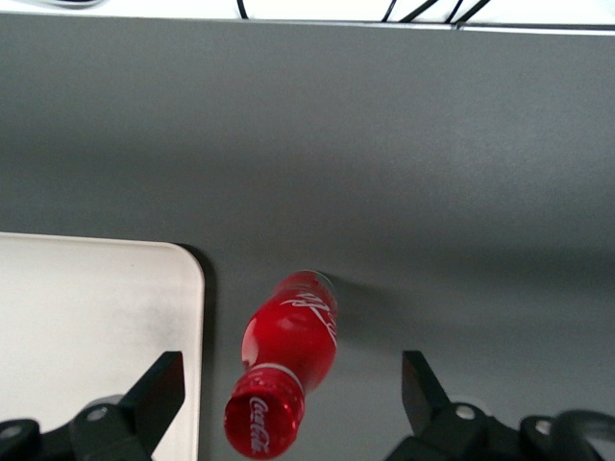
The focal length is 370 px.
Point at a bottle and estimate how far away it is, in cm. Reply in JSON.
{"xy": [289, 346], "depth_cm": 16.6}
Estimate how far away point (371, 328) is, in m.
0.31
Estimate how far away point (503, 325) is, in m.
0.30
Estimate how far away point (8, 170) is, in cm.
31.7
